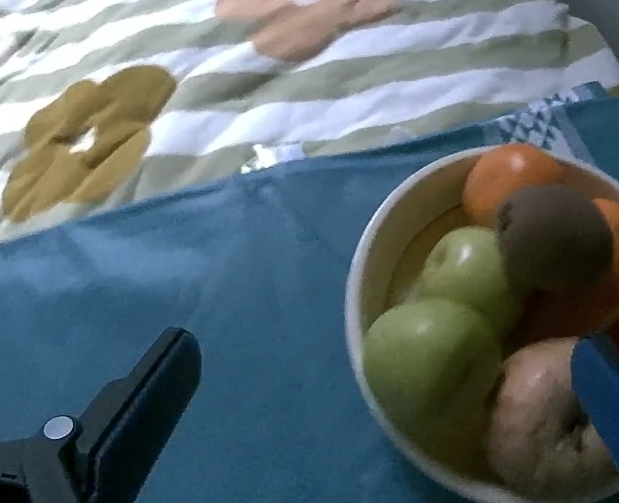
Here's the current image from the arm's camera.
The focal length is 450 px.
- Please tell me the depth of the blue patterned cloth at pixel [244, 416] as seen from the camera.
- about 21.4cm
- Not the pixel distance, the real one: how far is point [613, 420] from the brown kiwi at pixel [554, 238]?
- about 9.5cm
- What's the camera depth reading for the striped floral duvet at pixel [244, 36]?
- about 61.5cm
